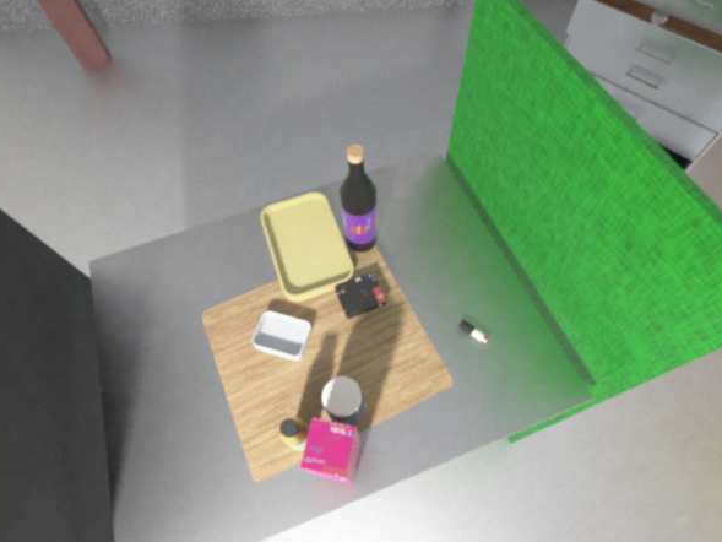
Is the tray located at [282, 335] more distant from the camera than 0.4m? Yes or no?
yes
How far back from the lens is the bottle located at [358, 204]? Use m. Round it.
about 0.88m
Report the point-to-point distance between the jar located at [343, 401] and the surface at [293, 229]. Use m. Round it.
about 0.48m
